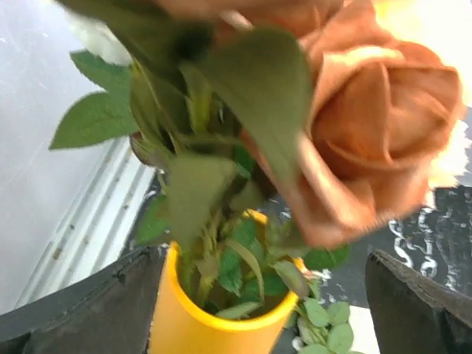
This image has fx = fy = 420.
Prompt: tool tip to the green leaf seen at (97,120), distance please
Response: 0.082 m

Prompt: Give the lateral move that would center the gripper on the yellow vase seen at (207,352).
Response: Left by 0.037 m

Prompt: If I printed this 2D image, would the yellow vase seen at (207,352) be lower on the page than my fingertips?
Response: Yes

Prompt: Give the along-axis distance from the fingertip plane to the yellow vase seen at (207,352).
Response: 0.021 m

